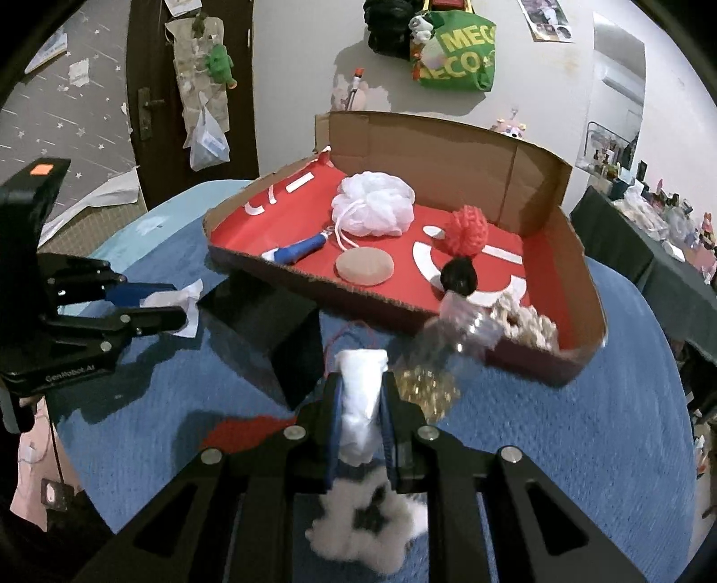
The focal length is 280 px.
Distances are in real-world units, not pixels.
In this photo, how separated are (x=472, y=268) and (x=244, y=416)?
0.215 meters

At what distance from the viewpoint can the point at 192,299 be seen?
6.73 inches

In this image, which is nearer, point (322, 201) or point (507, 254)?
point (507, 254)

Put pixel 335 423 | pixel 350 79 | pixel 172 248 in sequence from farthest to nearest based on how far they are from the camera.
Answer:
1. pixel 350 79
2. pixel 172 248
3. pixel 335 423

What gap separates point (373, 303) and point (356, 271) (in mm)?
68

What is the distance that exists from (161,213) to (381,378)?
555 mm

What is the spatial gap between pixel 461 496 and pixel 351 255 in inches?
9.30

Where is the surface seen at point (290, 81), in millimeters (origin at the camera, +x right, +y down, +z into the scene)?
(-369, -1230, 1054)

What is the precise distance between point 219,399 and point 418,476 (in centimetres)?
15.3

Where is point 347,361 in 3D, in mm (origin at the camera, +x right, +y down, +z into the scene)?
(-5, 21, 115)

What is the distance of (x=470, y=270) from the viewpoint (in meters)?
0.225

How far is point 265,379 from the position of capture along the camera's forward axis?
0.148m

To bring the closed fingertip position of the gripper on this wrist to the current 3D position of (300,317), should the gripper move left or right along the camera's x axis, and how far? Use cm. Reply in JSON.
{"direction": "left", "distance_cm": 3.1}

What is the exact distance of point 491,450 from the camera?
0.477ft

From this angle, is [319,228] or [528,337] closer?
[528,337]

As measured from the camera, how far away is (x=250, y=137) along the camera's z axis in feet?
4.334

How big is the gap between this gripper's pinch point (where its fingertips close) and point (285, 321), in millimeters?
49

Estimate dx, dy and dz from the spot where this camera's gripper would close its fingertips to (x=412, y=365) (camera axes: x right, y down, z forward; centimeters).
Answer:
(2.8, -0.7, 1.6)

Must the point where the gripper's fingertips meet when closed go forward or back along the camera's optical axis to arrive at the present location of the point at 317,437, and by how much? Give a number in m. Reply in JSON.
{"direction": "back", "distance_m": 0.052}

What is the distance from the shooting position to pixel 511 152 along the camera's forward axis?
10.91 inches

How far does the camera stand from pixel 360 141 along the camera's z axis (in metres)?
0.358

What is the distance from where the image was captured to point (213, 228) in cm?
23.9

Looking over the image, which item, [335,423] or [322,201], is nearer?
[335,423]

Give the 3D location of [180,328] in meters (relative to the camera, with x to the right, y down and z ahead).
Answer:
(-0.123, 0.012, 0.161)

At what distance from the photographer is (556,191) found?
0.272 meters

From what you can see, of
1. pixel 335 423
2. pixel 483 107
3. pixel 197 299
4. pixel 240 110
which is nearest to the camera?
pixel 335 423

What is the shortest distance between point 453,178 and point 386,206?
0.481 ft
